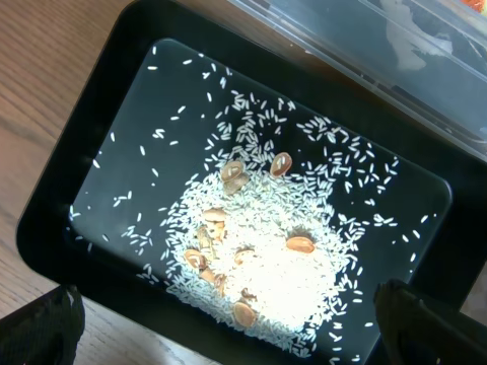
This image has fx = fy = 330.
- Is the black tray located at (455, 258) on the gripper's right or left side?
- The answer is right.
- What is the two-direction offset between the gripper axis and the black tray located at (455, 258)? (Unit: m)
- It's 0.156 m to the right and 0.071 m down in the gripper's frame.
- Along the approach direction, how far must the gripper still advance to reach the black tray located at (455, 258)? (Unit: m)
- Roughly 0.107 m ahead of the tips.
